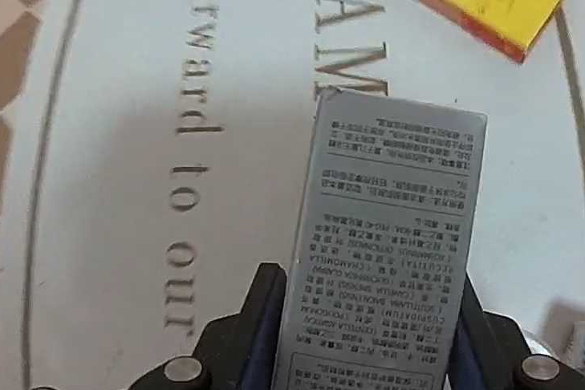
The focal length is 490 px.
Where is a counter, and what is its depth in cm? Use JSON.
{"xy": [115, 100], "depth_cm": 18.7}
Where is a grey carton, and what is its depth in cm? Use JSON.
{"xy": [375, 309], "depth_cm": 8.9}
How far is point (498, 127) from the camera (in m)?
0.174
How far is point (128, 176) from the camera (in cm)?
17.6
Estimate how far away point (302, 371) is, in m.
0.090
